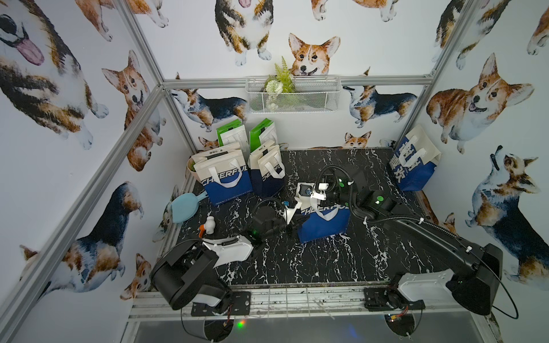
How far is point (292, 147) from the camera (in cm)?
126.8
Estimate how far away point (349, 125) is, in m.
1.16
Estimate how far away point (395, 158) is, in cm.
109.1
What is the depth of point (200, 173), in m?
0.85
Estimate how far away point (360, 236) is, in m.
0.91
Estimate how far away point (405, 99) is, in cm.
104.7
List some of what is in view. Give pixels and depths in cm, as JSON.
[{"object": "green white takeout bag", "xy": [233, 133], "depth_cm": 96.6}, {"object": "blue white bag", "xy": [412, 156], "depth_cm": 96.5}, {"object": "blue white bag", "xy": [223, 172], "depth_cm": 90.4}, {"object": "dark blue white bag", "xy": [267, 174], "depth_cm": 90.1}, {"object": "artificial fern with flower", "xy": [274, 88], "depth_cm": 84.3}]
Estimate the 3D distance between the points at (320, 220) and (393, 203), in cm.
33.4
